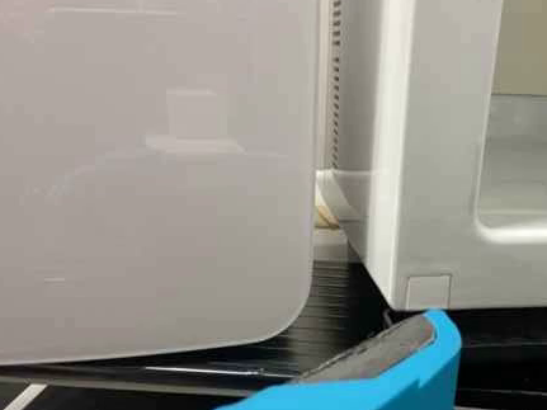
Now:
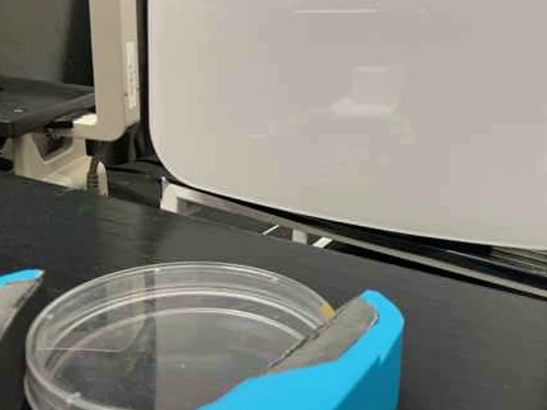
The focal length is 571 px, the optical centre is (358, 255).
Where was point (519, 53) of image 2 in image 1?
[148, 135]
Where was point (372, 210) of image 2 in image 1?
[29, 343]
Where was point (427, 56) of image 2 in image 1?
[36, 150]
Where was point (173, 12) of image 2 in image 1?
out of view
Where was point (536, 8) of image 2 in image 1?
[150, 80]
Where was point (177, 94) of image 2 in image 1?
out of view
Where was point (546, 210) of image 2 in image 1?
[238, 305]
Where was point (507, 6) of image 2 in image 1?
[115, 82]
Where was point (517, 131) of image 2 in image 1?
[175, 223]
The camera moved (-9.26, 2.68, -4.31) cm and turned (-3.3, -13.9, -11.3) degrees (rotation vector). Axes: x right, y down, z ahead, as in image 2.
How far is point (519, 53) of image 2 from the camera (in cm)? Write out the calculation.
Same point in image 1: (148, 135)
Lens distortion: small
Without the rotation = (148, 135) rotated by (3.3, 13.9, 11.3) degrees = (321, 83)
Parallax in x = 321 − 519 = -198 px
Pixels from centre = 321 − 358 = -37 px
Depth = (focal length × move right − pixels from centre × move ahead) ÷ parallax = (571 × (-9.26) − (-37) × (-4.31)) ÷ (-198) = (-5287.46 − 159.47) ÷ (-198) = -5446.93 ÷ (-198) = 27.5 cm
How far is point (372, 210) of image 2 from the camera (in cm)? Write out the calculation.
Same point in image 1: (29, 343)
Lens distortion: small
Without the rotation = (29, 343) rotated by (3.3, 13.9, 11.3) degrees = (188, 256)
Parallax in x = 188 − 372 = -184 px
Pixels from centre = 188 − 358 = -170 px
Depth = (focal length × move right − pixels from centre × move ahead) ÷ parallax = (571 × (-9.26) − (-170) × (-4.31)) ÷ (-184) = (-5287.46 − 732.7) ÷ (-184) = -6020.16 ÷ (-184) = 32.7 cm
